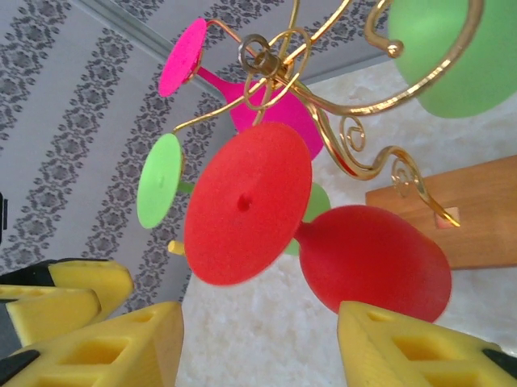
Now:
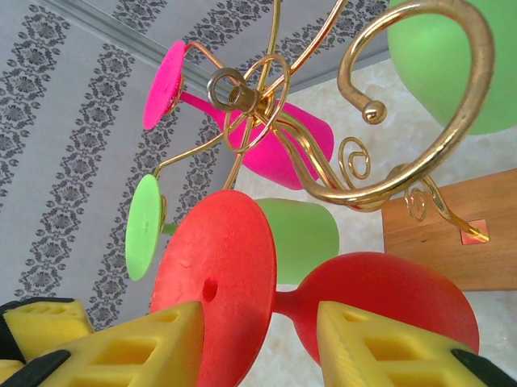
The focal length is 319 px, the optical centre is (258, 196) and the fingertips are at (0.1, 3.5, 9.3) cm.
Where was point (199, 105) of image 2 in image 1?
[212, 80]
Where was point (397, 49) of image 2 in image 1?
[396, 37]
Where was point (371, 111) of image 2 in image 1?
[394, 47]
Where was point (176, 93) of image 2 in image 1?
[195, 65]
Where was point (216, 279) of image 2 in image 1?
[252, 193]
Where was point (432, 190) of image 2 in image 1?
[415, 174]
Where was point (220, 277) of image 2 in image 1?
[256, 191]
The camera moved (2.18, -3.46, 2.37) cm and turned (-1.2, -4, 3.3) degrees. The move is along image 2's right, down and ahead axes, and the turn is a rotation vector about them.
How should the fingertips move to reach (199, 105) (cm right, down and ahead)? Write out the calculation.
Match in image 1: (212, 80)
Lens distortion: small
Corrected for the turn = (212, 80) rotated by (1.2, 4, -3.3) degrees = (227, 76)
Shift in y = 76 - 105 = -29 px
Pixels from centre = 76 - 196 = -120 px
Depth = (focal length * move down - pixels from centre * move ahead) / shift = (319 * (-3.46) - (-120) * 2.37) / (-29) = (-1103.74 - (-284.4)) / (-29) = -819.34 / (-29) = 28.3 cm
Right of the camera = (x - centre x) * depth / focal length = (199 - 258) * 28.3 / 319 = -5.2 cm
Down from the camera = (y - centre y) * depth / focal length = (105 - 196) * 28.3 / 319 = -8.1 cm
From the fingertips = (right, down, depth) - fingertips = (-5.2, -8.1, 28.3) - (0.1, 3.5, 9.3) = (-5.3, -11.6, 19.0) cm
Would closing now pinch that exact spot? no
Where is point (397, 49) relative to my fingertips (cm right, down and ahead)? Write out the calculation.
Match in image 1: (396, 37)
Lens distortion: small
Corrected for the turn = (396, 37) rotated by (1.2, 4, -3.3) degrees = (415, 14)
Shift in y = 14 - 49 = -35 px
Pixels from centre = 14 - 196 = -182 px
Depth = (focal length * move down - pixels from centre * move ahead) / shift = (319 * (-3.46) - (-182) * 2.37) / (-35) = (-1103.74 - (-431.34)) / (-35) = -672.4 / (-35) = 19.2 cm
Right of the camera: about 8.4 cm
Down from the camera: about -9.0 cm
From the fingertips = (right, down, depth) - fingertips = (8.4, -9.0, 19.2) - (0.1, 3.5, 9.3) = (8.3, -12.5, 9.9) cm
Would closing now pinch that exact spot? no
